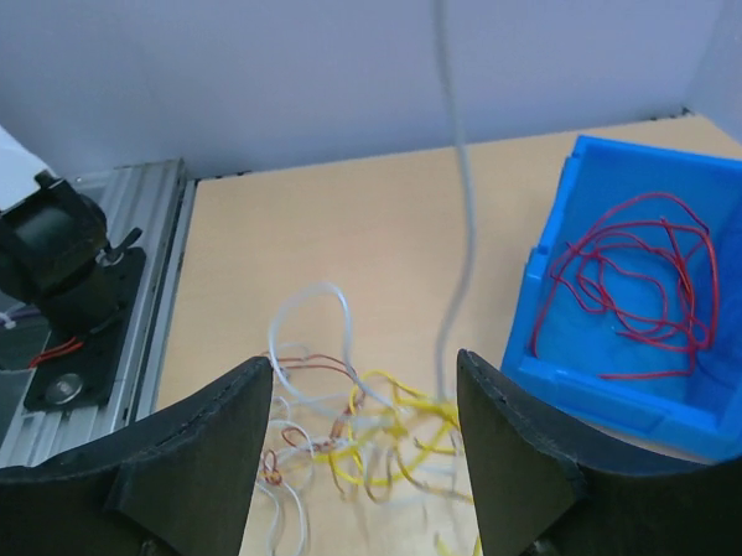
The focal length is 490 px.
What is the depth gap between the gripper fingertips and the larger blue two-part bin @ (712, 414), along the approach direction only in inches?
About 2.5 inches
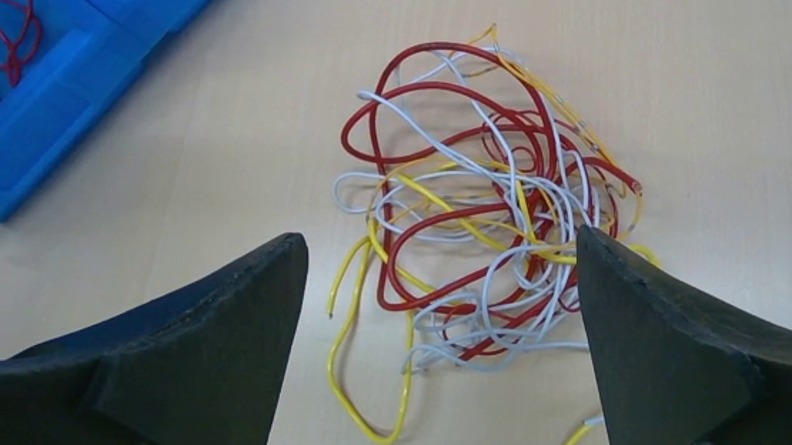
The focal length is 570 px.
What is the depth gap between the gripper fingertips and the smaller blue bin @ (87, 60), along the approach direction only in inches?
About 5.8 inches
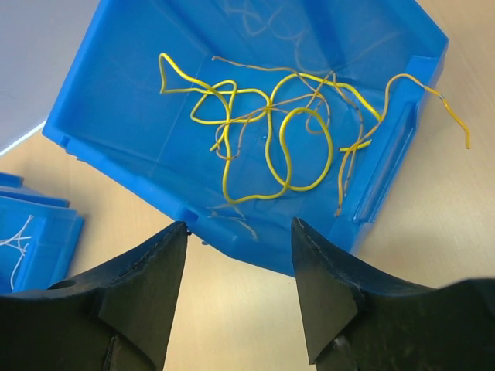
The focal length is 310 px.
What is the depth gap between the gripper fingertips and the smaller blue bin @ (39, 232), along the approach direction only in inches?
About 3.4 inches
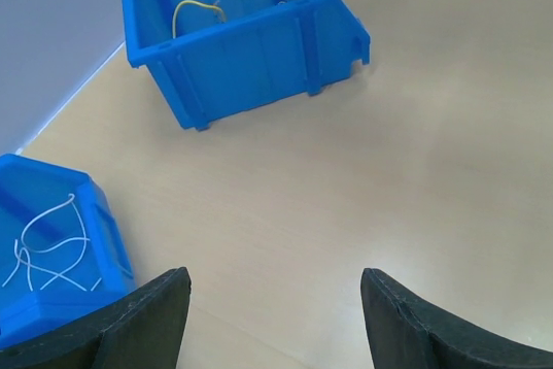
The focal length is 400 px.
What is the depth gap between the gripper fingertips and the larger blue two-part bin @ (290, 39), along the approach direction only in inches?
About 12.1 inches
